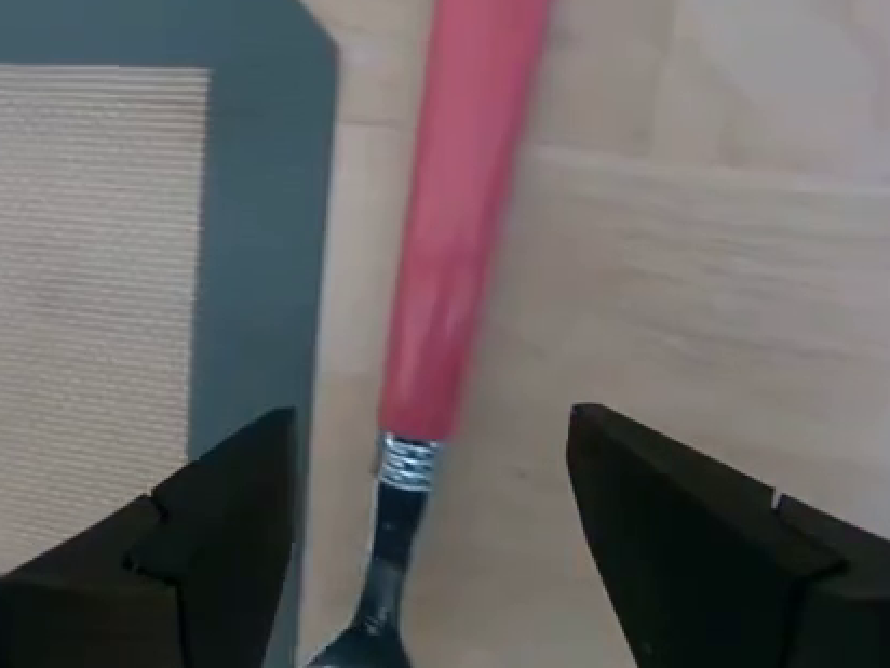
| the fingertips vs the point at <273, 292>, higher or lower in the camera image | lower |
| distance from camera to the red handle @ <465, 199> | 0.125 metres |
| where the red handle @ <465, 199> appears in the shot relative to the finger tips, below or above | above |
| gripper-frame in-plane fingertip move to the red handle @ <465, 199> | 0.007 metres to the right, 0.031 metres up |
